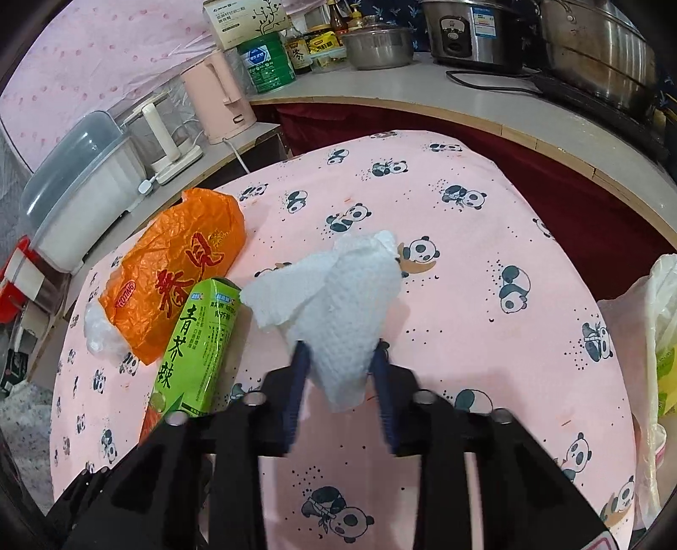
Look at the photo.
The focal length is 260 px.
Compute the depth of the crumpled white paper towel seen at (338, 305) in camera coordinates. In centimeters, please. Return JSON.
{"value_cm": 11.0}
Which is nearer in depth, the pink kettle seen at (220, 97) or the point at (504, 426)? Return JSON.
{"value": "point at (504, 426)"}
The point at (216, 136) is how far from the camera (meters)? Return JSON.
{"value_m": 0.554}
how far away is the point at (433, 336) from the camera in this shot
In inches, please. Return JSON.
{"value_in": 5.4}
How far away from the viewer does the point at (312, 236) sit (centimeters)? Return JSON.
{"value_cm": 21.0}
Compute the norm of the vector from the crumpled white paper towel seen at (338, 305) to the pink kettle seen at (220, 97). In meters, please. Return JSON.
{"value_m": 0.660}
